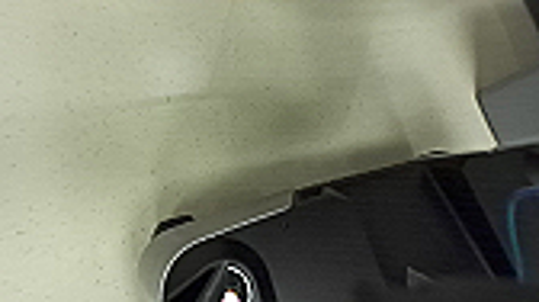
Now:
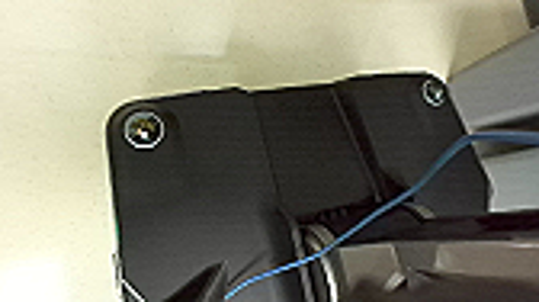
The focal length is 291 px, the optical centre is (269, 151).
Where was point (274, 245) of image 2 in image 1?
out of view
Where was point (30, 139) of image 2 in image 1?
[18, 251]
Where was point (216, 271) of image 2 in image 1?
on the gripper
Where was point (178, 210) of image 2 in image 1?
out of view
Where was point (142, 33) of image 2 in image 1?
[163, 91]
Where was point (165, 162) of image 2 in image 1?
out of view
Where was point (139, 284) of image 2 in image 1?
out of view
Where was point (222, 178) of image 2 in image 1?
out of view
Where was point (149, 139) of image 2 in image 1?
out of view
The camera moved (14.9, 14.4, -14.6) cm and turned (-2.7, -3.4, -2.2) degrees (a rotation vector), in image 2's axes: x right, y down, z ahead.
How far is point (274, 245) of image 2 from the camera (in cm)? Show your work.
In image 1: out of view, so can't triangulate
Depth by eye ~ 40.6 cm
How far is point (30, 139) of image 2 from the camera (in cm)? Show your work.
In image 1: (18, 251)
Lens distortion: small
Corrected for the turn = (18, 251) rotated by (2.7, 3.4, 2.2) degrees = (47, 223)
Parallax in y = 223 - 139 = 84 px
Pixels from centre = 223 - 151 = 72 px
Depth = (focal length * move down - pixels from centre * move ahead) / parallax = (291 * 14.4 - 72 * (-14.6)) / 84 = (4190.4 - (-1051.2)) / 84 = 5241.6 / 84 = 62.4 cm
